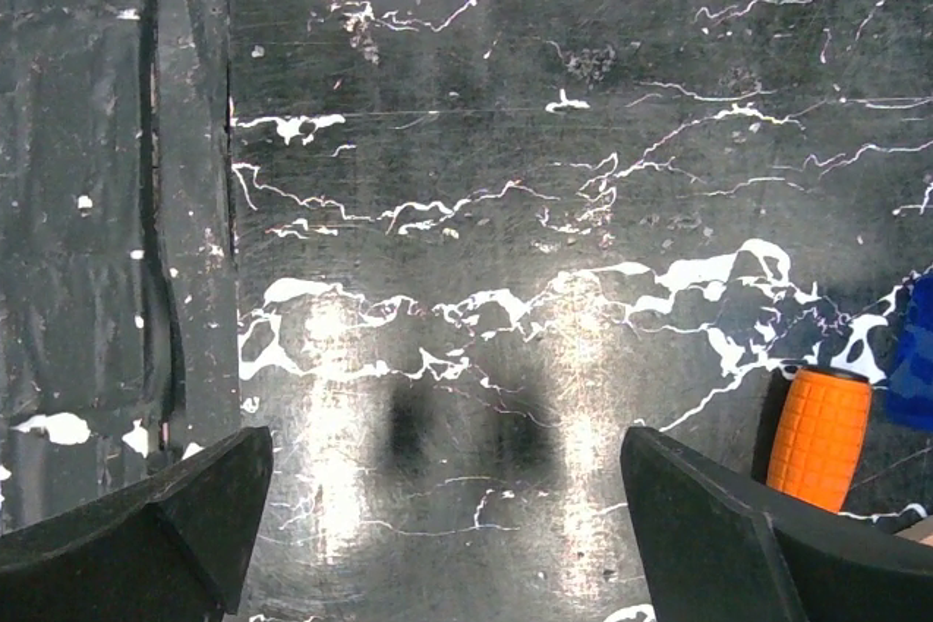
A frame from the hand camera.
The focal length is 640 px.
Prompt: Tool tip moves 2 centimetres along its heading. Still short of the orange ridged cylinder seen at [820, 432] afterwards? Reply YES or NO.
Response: YES

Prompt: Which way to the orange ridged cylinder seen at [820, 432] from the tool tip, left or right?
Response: right

